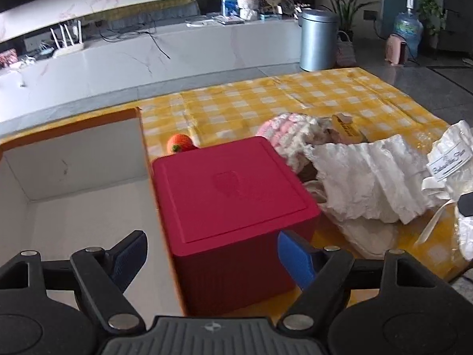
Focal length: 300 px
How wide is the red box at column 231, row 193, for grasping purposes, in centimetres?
11.6 cm.
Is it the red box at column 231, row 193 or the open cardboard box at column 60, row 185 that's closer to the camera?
The red box.
